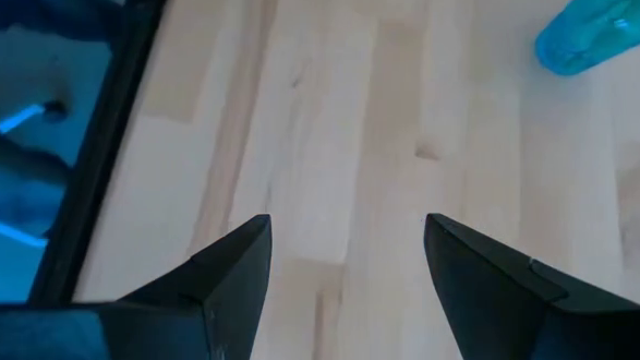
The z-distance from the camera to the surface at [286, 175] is 0.29 m.
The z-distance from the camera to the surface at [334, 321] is 0.27 m.
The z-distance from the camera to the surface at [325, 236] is 0.28 m.
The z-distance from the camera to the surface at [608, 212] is 0.31 m.
